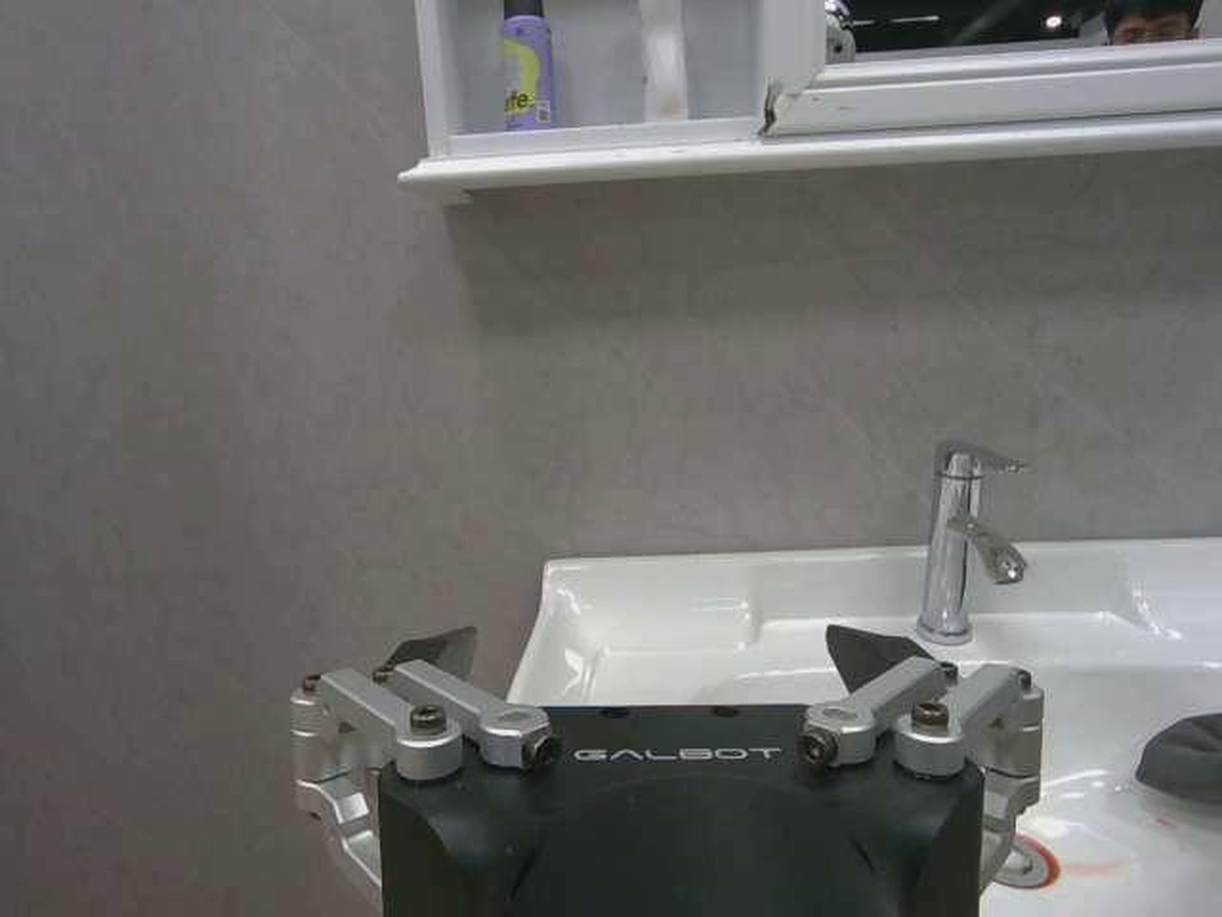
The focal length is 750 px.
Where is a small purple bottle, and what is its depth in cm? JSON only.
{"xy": [524, 33], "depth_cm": 61.1}
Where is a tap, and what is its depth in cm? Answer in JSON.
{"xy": [961, 463], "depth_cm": 65.4}
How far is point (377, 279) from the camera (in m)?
0.732
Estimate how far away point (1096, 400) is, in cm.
72.9
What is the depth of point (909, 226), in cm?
69.8
